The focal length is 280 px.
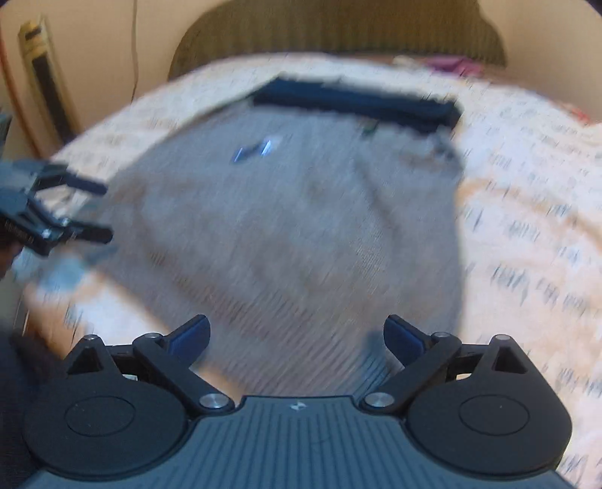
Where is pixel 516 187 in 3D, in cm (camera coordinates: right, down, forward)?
(25.1, -7.6, 24.5)

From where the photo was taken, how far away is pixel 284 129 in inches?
14.26

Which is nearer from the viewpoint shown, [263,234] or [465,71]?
[263,234]

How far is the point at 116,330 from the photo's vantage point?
0.555 feet

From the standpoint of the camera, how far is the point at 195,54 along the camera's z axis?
34.21 inches

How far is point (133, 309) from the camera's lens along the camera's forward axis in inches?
7.18

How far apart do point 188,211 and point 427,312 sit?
218mm

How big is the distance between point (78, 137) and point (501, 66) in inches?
93.78

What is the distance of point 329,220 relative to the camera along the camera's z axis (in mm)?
228

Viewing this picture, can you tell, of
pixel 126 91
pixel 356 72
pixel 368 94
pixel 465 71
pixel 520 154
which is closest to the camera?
pixel 520 154

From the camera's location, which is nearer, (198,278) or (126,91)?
(198,278)

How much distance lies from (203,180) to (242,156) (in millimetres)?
60

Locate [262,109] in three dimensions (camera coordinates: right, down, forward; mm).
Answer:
(-59, -241, 428)

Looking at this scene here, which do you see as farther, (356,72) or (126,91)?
(126,91)

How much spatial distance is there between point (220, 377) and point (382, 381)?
92 mm

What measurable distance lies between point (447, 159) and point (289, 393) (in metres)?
0.296

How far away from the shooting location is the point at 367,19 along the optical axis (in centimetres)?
94.4

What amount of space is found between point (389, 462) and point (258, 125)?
1.366 feet

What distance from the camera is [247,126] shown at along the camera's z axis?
38.3 cm

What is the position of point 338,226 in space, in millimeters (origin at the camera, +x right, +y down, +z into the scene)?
(33, -21, 222)

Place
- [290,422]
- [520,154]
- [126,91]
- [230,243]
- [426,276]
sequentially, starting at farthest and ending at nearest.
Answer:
[126,91] > [520,154] > [230,243] > [426,276] > [290,422]

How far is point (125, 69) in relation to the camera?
0.777 meters

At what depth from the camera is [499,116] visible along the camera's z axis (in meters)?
0.404
